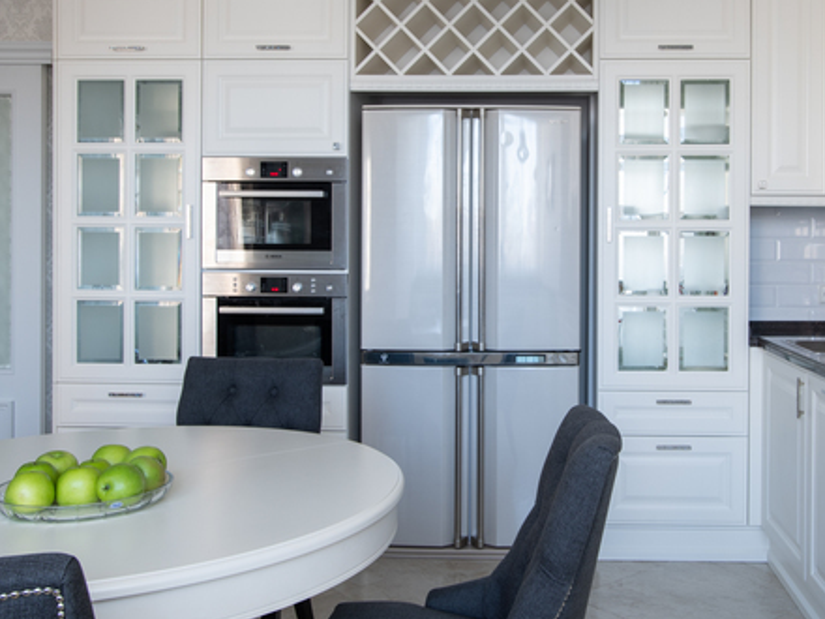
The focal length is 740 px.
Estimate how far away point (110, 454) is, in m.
1.473
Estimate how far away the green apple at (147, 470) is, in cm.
140.3
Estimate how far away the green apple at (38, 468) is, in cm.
135.3
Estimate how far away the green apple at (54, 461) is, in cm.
141.4
